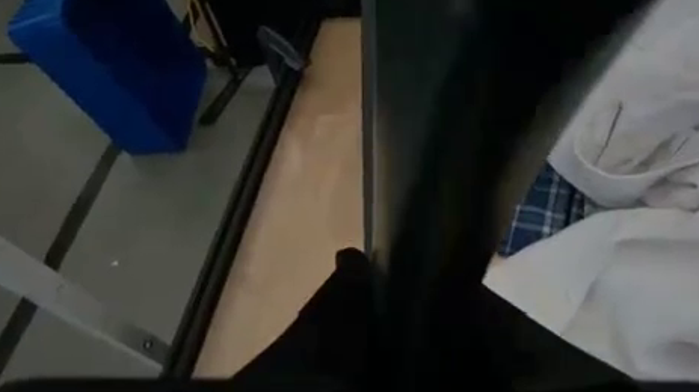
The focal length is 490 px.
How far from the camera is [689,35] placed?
0.42 meters

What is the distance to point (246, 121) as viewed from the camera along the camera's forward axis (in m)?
1.71

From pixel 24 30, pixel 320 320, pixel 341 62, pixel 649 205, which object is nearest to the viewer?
pixel 320 320

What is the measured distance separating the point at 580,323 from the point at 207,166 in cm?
141.6

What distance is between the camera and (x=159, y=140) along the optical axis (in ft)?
5.25

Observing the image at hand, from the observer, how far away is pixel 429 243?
0.06 m

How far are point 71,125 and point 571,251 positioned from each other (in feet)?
6.42

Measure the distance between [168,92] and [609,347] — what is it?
1536 millimetres

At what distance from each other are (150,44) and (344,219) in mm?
1304

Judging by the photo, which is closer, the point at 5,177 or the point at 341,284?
the point at 341,284

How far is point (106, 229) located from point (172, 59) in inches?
23.77

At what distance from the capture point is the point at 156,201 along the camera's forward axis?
1.58 meters

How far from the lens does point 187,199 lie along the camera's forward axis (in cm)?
156.1

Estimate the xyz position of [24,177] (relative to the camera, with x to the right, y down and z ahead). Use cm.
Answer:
(-117.8, -6.8, 174.8)

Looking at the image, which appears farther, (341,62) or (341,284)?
(341,62)

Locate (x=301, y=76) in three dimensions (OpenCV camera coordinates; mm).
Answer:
(-62, -154, 623)

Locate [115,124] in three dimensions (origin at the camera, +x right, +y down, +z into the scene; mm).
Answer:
(-740, -227, 1529)

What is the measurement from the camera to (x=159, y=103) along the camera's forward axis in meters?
1.55

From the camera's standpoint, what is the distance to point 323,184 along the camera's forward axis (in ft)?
1.72

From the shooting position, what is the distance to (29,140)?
1861 millimetres

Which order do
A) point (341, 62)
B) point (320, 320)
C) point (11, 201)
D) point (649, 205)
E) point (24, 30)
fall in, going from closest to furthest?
point (320, 320)
point (649, 205)
point (341, 62)
point (24, 30)
point (11, 201)

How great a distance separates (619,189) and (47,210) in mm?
1755

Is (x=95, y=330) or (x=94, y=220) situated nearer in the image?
(x=95, y=330)
